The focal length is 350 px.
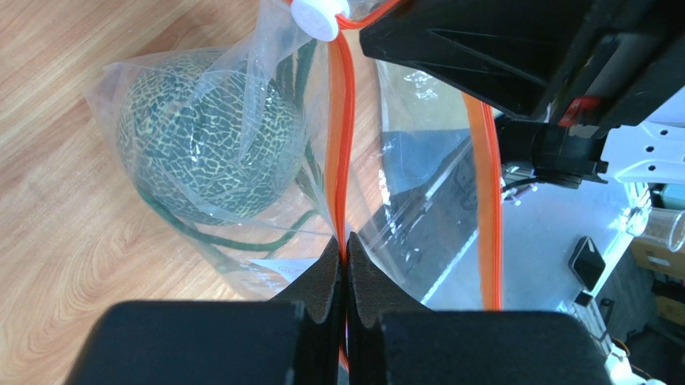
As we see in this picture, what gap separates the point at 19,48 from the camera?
233 millimetres

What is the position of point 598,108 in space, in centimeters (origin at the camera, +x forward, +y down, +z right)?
(12.2, -3.1, 9.0)

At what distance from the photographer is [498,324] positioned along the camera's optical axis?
0.108 ft

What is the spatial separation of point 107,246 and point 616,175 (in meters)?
0.488

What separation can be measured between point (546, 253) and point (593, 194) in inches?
6.60

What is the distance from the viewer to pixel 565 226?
0.652 m

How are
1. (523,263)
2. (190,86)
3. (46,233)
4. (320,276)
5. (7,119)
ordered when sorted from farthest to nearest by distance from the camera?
(523,263) > (46,233) > (7,119) > (190,86) > (320,276)

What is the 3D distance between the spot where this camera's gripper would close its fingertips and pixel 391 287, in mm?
61

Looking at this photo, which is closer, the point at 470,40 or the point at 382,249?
the point at 470,40

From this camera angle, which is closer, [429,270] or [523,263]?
[429,270]

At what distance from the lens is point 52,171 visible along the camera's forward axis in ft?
0.839

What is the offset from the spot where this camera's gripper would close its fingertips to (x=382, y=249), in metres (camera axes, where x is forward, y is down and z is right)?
(0.289, 0.049, 0.045)

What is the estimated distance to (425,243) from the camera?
471mm

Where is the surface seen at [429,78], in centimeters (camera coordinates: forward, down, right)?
(34.4, -11.6, 8.2)

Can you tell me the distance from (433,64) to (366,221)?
29.0 centimetres

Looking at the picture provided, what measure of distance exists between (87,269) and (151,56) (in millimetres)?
179

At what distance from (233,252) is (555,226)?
1.888 ft

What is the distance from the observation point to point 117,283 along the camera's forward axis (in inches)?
11.58

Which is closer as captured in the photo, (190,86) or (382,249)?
(190,86)

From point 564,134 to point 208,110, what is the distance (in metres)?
0.382

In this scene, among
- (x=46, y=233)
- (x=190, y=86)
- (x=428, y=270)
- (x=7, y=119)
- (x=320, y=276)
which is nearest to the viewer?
(x=320, y=276)

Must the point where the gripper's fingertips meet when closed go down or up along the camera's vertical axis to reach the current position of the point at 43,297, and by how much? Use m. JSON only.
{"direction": "down", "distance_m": 0.061}

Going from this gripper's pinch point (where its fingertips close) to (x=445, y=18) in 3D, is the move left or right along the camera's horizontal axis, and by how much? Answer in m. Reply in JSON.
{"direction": "right", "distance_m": 0.034}

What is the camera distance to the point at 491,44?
0.391ft

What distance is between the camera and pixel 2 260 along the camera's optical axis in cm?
25.2

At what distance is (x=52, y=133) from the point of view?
0.823ft

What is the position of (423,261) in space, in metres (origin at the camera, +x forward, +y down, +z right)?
(0.475, 0.090, 0.104)
